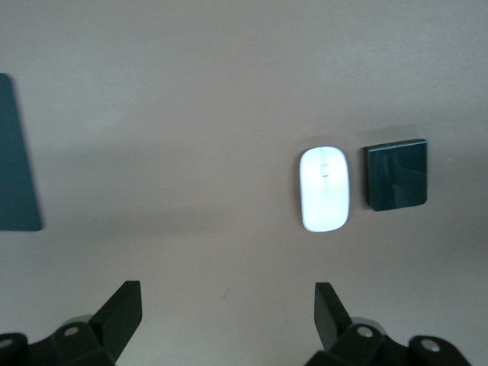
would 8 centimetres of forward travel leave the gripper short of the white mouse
Yep.
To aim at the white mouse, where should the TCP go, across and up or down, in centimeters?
Go 10.4 centimetres right and 5.9 centimetres up.
